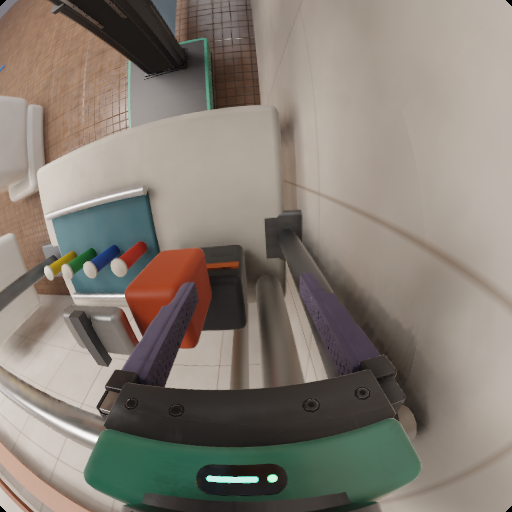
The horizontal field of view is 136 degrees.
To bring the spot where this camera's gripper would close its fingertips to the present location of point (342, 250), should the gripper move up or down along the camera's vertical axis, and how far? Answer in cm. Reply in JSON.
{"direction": "up", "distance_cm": 3.1}

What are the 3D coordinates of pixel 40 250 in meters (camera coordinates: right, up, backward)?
(-1.866, 0.048, -1.198)

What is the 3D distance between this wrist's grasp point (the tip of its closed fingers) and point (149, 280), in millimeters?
87

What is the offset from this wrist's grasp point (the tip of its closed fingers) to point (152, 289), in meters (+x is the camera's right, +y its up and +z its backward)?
(-0.078, -0.003, 0.005)

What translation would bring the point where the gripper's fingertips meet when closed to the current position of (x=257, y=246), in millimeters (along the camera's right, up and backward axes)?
(9, 43, -240)

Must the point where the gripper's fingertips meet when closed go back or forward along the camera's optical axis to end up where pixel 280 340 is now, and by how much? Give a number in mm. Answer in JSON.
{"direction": "forward", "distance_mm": 97}

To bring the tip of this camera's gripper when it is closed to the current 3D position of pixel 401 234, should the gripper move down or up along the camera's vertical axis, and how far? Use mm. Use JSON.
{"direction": "up", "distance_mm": 38}

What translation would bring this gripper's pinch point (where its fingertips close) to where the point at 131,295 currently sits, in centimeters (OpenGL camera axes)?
(-9.9, -0.9, 0.7)

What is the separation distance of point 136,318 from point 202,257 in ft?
0.32

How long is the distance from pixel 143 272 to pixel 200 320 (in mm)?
73

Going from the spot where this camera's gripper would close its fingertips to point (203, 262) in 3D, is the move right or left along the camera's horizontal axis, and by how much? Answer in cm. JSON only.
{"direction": "left", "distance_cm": 5.2}

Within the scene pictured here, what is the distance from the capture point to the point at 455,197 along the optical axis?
0.211 ft

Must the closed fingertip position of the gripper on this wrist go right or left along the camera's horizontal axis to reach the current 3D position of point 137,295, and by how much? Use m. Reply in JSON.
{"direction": "left", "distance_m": 0.093}

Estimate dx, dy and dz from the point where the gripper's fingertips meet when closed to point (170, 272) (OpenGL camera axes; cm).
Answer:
(-7.1, 1.0, -1.8)

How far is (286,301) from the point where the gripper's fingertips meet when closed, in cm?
56.6

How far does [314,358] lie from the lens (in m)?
0.35

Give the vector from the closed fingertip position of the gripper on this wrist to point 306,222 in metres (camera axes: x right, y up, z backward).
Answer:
(0.092, 0.082, -0.191)

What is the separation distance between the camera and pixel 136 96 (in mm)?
688

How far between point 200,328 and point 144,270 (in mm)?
80

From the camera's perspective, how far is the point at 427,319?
8.8cm
